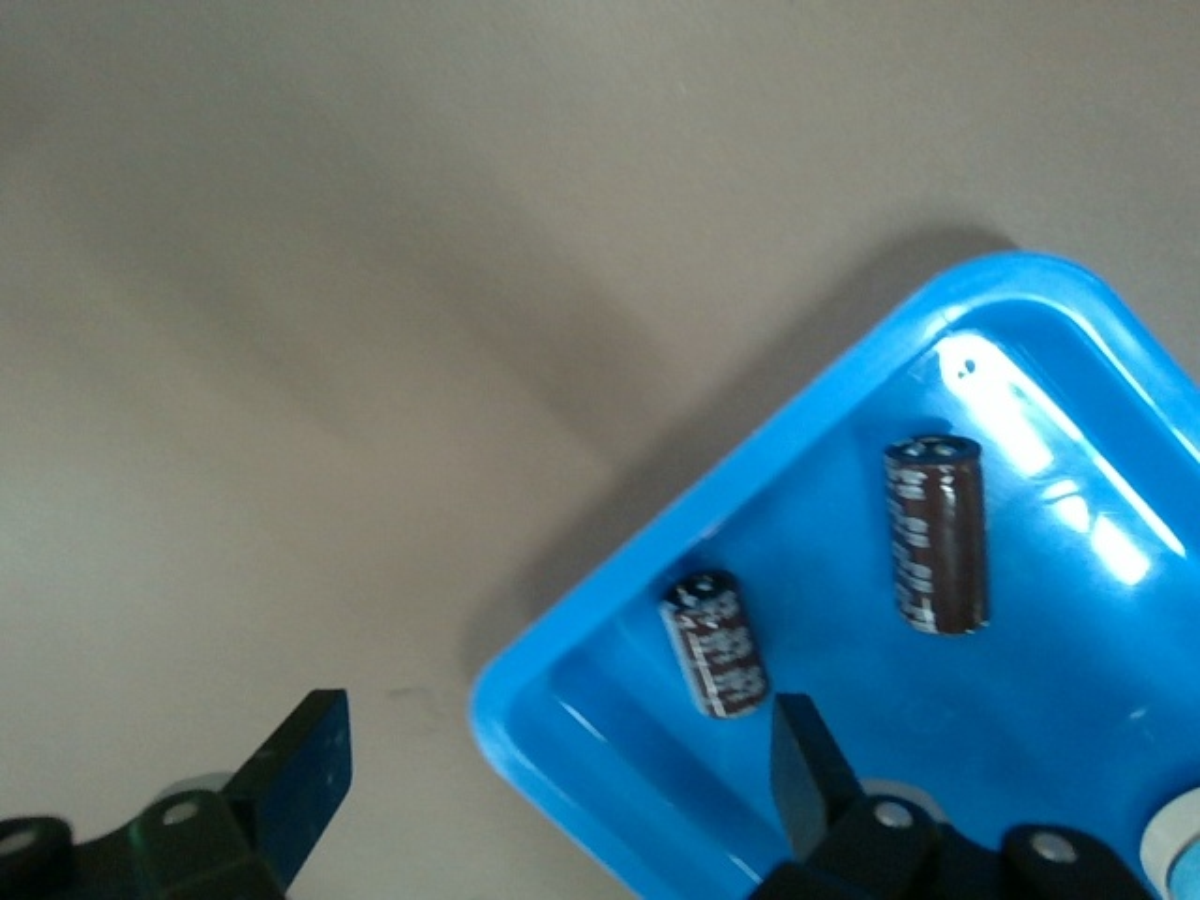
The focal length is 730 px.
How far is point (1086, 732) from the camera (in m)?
0.27
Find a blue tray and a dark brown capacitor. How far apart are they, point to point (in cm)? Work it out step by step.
Blue tray: at (1056, 713), depth ≈ 27.1 cm
Dark brown capacitor: at (934, 477), depth ≈ 22.3 cm
Offset across the image ≈ 11.3 cm
Depth offset = 27.1 - 22.3 = 4.8 cm
Total distance = sqrt(offset across the image^2 + depth offset^2) = sqrt(11.3^2 + 4.8^2) = 12.3 cm
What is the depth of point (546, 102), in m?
0.24
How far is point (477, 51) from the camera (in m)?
0.24
